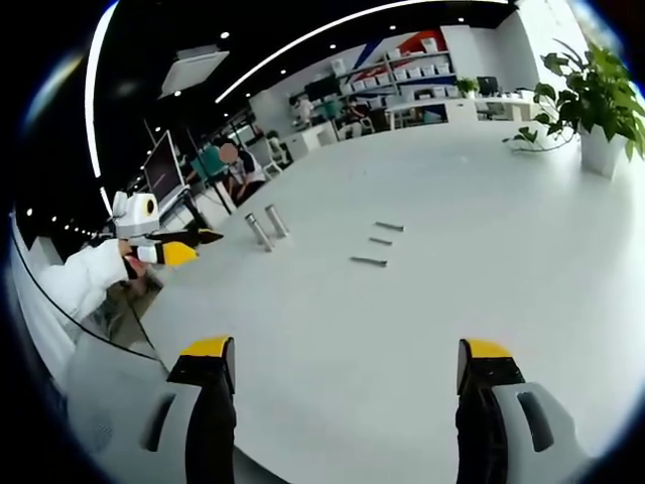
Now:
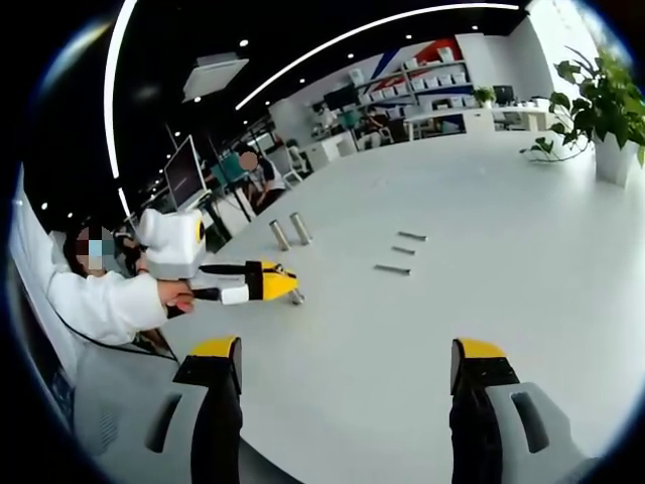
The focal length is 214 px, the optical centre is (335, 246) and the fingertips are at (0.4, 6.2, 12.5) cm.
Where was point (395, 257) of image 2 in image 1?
[372, 249]
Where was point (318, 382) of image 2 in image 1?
[303, 378]
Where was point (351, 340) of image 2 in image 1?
[331, 334]
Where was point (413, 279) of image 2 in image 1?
[390, 271]
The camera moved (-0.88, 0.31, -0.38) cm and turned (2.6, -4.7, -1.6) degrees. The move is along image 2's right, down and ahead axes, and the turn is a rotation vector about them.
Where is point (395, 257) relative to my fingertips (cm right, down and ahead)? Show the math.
Match in image 1: (372, 249)
Lens distortion: small
Corrected for the turn = (372, 249) rotated by (-2.6, 4.7, 1.6) degrees = (390, 260)
Disparity in x = 390 - 395 = -5 px, too small to triangulate
Depth ≈ 28.3 cm
Right of the camera ≈ 8.1 cm
Down from the camera ≈ 1.6 cm
From the fingertips = (right, down, depth) - fingertips = (8.1, 1.6, 28.3) - (0.4, 6.2, 12.5) = (7.7, -4.6, 15.8) cm
Is that point where the fingertips would close? no
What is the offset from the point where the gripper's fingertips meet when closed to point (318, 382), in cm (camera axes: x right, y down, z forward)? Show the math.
Match in image 1: (303, 378)
Lens distortion: too large to triangulate
Depth ≈ 17.3 cm
Right of the camera ≈ -1.6 cm
Down from the camera ≈ 13.0 cm
From the fingertips = (right, down, depth) - fingertips = (-1.6, 13.0, 17.3) - (0.4, 6.2, 12.5) = (-2.0, 6.8, 4.8) cm
Is that point where the fingertips would close? no
